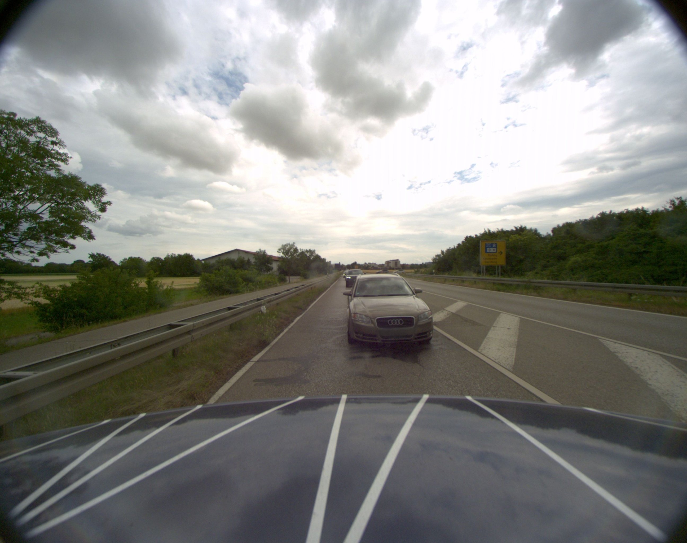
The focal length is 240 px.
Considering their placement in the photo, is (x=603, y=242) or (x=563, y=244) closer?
(x=603, y=242)

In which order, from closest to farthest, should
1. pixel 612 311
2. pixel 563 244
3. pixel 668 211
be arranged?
pixel 612 311, pixel 668 211, pixel 563 244

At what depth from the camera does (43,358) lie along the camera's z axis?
17.3 ft

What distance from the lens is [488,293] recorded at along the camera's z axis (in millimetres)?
14577

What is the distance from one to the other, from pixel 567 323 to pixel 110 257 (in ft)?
360

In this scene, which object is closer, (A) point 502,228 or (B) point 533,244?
(B) point 533,244

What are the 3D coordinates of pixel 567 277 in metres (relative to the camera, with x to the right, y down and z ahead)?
(18.61, 0.26, 20.16)

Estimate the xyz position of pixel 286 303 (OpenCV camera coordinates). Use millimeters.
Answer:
(-2545, 1295, 10520)

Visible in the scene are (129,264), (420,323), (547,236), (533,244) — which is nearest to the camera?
(420,323)

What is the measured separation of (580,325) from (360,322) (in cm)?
634

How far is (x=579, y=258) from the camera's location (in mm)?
19597

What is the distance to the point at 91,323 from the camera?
8811mm

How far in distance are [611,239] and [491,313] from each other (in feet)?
72.5

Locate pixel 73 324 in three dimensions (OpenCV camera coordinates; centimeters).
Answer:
(-942, 176, 838)

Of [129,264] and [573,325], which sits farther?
[129,264]

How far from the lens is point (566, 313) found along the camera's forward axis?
808cm

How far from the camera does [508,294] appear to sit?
13571mm

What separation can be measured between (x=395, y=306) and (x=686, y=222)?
80.1ft

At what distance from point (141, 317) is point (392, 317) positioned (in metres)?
11.0

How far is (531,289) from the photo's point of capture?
1297 centimetres

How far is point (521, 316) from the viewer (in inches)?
309

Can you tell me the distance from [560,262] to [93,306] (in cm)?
3296

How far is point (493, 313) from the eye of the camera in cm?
844
